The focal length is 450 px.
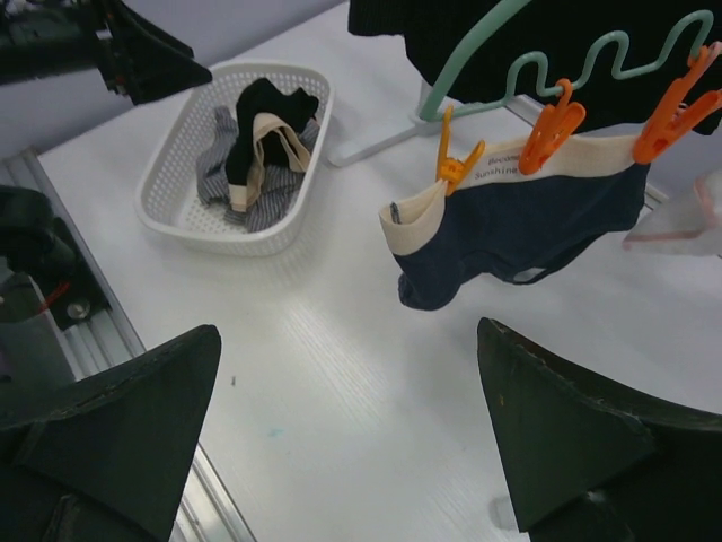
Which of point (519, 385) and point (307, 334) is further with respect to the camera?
point (307, 334)

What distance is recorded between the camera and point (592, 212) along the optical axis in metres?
0.381

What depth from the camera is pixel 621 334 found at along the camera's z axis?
22.43 inches

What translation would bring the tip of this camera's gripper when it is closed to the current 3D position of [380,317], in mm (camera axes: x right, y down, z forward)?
(28, 39, 447)

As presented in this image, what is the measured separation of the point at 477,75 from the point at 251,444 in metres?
0.483

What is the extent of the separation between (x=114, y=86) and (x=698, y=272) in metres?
0.745

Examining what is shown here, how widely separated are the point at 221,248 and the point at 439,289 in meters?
0.354

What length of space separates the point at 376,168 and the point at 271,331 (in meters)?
0.312

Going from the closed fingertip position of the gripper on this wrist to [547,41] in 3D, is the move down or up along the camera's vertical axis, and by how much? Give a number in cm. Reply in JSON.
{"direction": "up", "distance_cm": 22.4}

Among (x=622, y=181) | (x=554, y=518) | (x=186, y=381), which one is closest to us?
(x=554, y=518)

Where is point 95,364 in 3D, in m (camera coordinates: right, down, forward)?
(-0.354, 0.119, 0.584)

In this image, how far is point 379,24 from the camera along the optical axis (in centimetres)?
49.3

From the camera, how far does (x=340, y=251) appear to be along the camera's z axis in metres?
0.650

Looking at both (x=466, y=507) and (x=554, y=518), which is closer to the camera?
(x=554, y=518)

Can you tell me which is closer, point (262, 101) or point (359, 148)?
point (262, 101)

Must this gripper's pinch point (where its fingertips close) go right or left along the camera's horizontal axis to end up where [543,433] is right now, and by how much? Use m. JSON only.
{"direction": "right", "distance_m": 0.044}

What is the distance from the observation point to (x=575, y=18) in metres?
0.363

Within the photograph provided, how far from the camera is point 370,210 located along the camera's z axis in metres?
0.683

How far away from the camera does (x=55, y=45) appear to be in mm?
390

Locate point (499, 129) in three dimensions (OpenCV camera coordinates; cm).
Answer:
(23.0, -24.5, 75.2)

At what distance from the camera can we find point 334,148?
727 mm

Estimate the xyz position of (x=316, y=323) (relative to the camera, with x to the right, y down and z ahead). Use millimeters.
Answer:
(-63, 66, 597)

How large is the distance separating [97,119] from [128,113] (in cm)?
6.2

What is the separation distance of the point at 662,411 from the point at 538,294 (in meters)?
0.560

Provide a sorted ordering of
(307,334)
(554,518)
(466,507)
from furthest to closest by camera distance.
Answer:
(307,334), (466,507), (554,518)

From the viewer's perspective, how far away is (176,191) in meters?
0.683

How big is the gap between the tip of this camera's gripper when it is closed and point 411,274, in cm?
21.7
